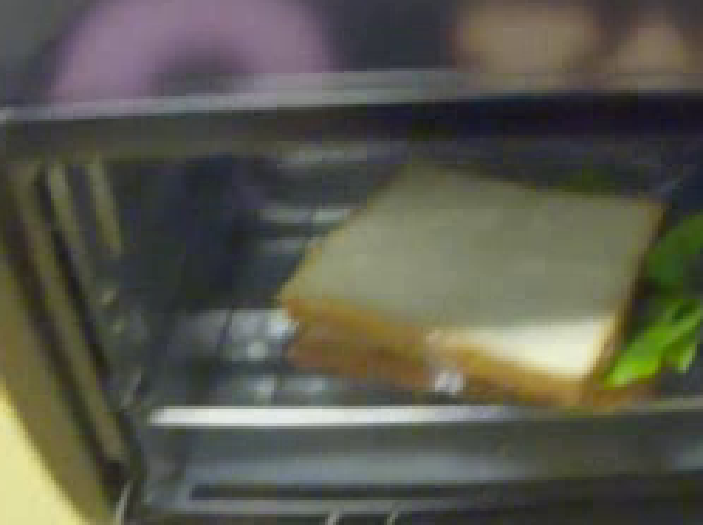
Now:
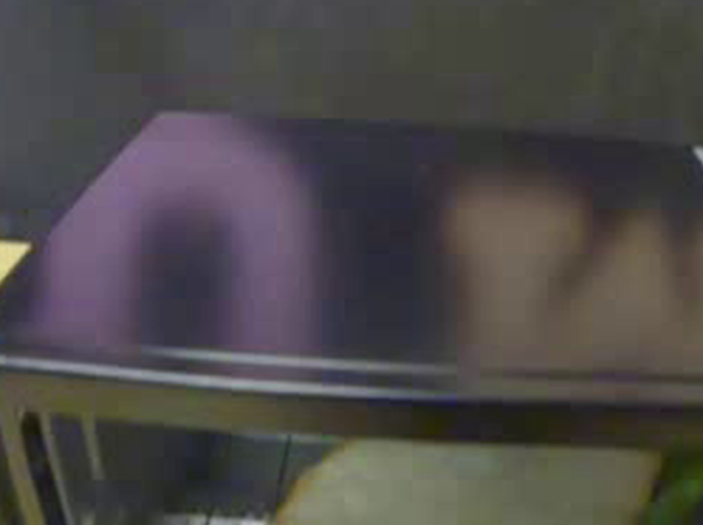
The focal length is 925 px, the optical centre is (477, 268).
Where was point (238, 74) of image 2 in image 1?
out of view
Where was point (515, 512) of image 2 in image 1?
[521, 260]
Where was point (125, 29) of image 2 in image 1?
out of view
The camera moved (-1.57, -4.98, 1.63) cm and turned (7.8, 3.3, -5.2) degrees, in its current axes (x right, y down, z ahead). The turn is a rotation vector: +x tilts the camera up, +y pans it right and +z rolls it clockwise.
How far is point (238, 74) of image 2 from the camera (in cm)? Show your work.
Match in image 1: out of view, so can't triangulate
Estimated depth ≈ 66.0 cm
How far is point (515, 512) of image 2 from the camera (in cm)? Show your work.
Match in image 1: (521, 260)
Lens distortion: too large to triangulate
Estimated depth ≈ 27.8 cm
